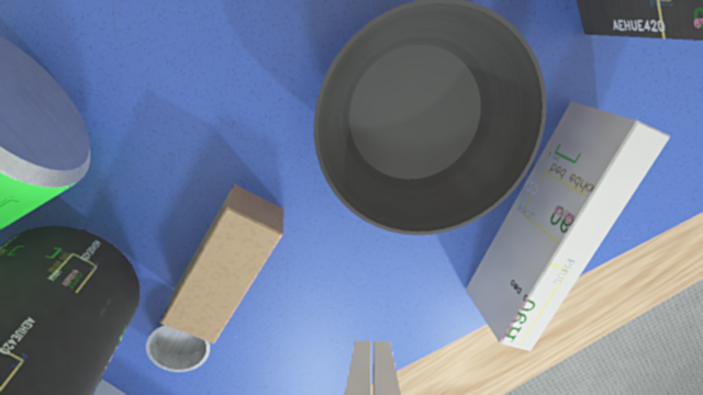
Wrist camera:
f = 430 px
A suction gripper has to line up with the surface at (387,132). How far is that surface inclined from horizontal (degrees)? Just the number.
0
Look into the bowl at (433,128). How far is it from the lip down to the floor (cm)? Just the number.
2.5
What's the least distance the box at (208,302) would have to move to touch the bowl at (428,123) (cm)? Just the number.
3.0
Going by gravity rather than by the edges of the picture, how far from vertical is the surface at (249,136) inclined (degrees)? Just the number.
90
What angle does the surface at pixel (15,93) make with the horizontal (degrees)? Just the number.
90
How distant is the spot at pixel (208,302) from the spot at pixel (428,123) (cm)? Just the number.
12.9
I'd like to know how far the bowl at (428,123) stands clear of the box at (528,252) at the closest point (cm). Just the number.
2.5
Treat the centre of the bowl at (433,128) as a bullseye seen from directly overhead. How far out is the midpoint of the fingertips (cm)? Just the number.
7.3
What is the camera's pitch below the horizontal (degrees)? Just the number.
67
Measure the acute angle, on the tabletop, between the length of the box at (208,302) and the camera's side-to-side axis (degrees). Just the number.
58
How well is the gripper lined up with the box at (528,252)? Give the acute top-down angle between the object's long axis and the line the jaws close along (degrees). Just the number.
68
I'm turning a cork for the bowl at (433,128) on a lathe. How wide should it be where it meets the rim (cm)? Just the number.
9.2
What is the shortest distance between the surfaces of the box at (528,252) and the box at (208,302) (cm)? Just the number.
11.3
